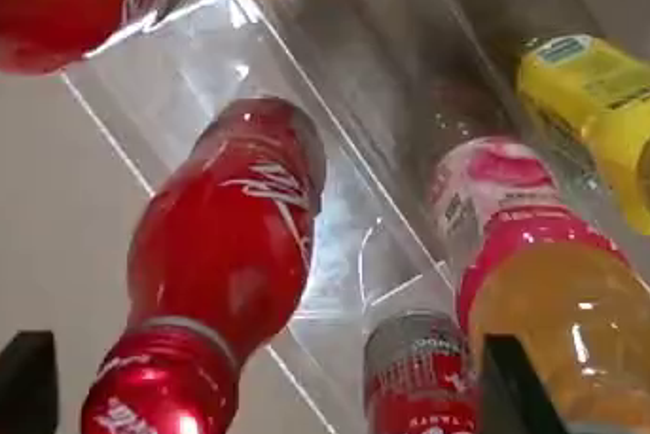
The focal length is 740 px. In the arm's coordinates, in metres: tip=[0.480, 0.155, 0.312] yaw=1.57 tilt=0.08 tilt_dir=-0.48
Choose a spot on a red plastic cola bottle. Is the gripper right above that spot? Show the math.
Red plastic cola bottle: at (216, 258)
Where the gripper would land: (286, 284)
Gap right in the image ≈ -0.016 m
Gap up in the image ≈ 0.010 m
Image right, in the arm's axes = (cos(yaw), sin(yaw)) = (cos(1.57), sin(1.57)) = (0.001, 1.000)
Image up, in the arm's axes = (-sin(yaw), cos(yaw)) = (-1.000, 0.001)
Move = gap right × image right + gap up × image up = -0.016 × (0.001, 1.000) + 0.010 × (-1.000, 0.001) = (-0.010, -0.016) m
Goal = tip + move = (0.480, 0.155) + (-0.010, -0.016) = (0.470, 0.139) m
Distance to move = √((-0.010)² + (-0.016)²) = 0.019 m
Lined up (within 0.02 m)? 0.019 < 0.02, so yes
